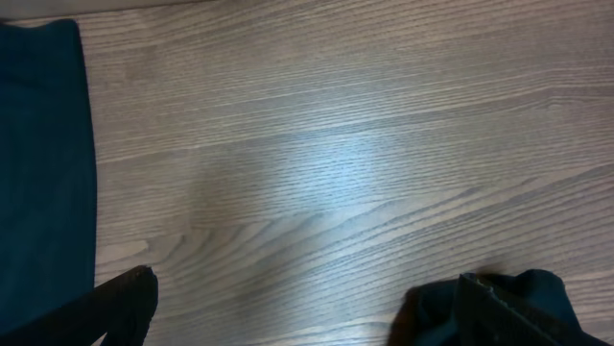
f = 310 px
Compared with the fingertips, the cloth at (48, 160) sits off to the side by 27 cm to the left.
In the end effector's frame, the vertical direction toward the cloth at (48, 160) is down.
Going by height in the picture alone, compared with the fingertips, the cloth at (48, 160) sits higher.
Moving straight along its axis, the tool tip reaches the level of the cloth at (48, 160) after 22 cm.
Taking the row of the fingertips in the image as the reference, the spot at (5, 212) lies above it.
